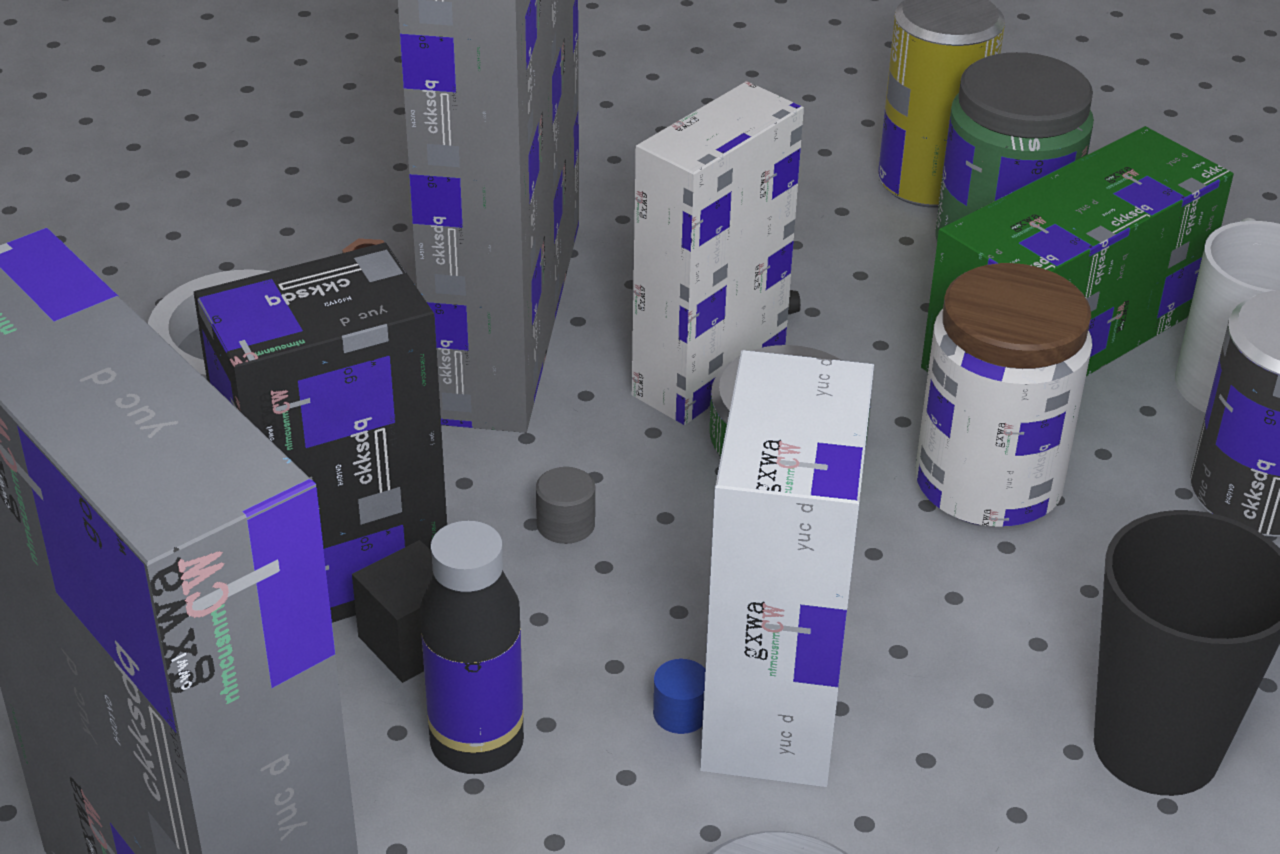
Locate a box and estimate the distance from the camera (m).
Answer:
(339,396), 0.917 m

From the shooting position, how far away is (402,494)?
0.969 m

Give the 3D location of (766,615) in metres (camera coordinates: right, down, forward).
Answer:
(0.053, 0.079, 0.862)

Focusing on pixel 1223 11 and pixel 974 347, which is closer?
pixel 974 347

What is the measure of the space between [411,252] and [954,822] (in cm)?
51.6

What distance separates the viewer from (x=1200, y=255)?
117.2 centimetres

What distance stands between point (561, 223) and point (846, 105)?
0.291m

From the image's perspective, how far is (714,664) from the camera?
885mm

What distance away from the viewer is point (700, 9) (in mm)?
1482

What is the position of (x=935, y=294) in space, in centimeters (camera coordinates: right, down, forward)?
(16.2, -7.3, 112.5)

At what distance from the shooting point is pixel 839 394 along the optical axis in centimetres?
86.6

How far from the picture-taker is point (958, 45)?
1210 mm

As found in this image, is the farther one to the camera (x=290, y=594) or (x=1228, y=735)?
(x=1228, y=735)

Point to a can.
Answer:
(929, 88)

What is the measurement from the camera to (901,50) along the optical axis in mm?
1232

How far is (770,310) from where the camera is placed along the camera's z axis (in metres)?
1.135

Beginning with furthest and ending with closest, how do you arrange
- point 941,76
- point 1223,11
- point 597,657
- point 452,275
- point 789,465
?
1. point 1223,11
2. point 941,76
3. point 452,275
4. point 597,657
5. point 789,465

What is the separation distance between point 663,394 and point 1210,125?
1.583 ft

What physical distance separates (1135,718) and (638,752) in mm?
223
